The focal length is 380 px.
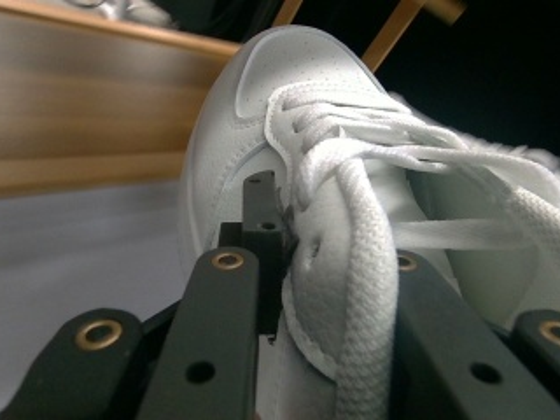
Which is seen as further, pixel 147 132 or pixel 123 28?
pixel 123 28

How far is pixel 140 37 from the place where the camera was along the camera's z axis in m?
0.40

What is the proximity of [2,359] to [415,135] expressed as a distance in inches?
7.27

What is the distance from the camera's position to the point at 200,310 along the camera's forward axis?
0.06 m

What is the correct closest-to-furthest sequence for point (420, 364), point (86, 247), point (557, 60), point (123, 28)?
1. point (420, 364)
2. point (86, 247)
3. point (123, 28)
4. point (557, 60)

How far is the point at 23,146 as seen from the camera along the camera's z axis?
0.741 ft

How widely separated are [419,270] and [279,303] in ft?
0.10

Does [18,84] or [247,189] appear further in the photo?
[18,84]

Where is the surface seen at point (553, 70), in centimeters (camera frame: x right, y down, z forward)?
(73.3, -37.3, 103.4)

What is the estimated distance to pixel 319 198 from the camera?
0.09 meters

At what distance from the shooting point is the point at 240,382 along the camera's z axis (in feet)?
0.16

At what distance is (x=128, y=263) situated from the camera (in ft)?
0.70

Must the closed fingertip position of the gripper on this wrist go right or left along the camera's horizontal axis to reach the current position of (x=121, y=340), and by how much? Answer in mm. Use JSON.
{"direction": "left", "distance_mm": 26}

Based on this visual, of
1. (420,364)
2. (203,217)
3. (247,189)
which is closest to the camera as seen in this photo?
(420,364)

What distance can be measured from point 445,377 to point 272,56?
155 millimetres

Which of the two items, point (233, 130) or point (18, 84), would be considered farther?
point (18, 84)

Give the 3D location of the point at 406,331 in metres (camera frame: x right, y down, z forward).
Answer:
(0.021, 0.020, 0.062)

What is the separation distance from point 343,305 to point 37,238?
186 mm

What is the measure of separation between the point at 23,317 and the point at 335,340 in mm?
159

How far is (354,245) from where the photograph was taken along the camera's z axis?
3.04 inches

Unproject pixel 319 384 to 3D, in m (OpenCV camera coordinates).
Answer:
(0.008, 0.035, 0.076)

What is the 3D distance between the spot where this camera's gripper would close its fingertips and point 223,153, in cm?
4.9

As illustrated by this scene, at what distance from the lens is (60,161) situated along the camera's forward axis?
22.7cm

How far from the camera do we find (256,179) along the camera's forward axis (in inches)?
4.48

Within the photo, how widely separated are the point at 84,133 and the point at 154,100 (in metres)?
0.09

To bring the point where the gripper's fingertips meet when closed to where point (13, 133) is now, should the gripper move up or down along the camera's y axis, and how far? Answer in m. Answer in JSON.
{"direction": "up", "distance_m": 0.043}

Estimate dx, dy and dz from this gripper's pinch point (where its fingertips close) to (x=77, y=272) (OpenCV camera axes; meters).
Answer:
(-0.107, 0.037, 0.087)
